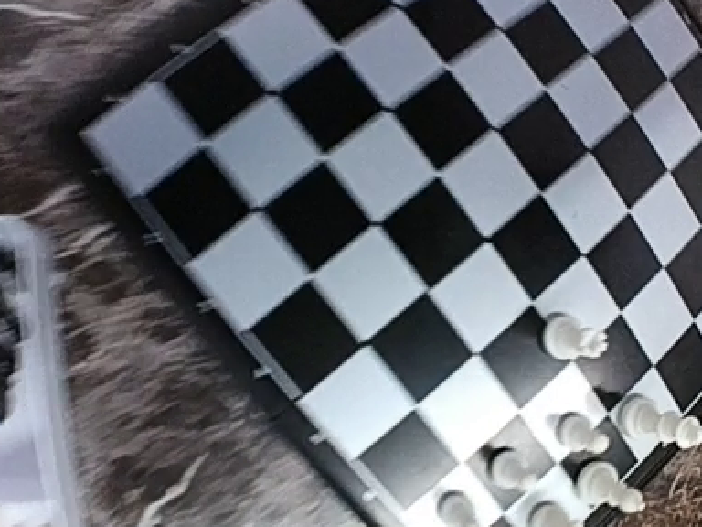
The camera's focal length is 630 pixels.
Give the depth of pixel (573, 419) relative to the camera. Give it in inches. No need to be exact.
10
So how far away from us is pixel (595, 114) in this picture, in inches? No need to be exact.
10
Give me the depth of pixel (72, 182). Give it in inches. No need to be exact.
9
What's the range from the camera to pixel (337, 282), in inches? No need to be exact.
9
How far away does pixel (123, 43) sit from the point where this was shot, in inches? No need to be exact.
9
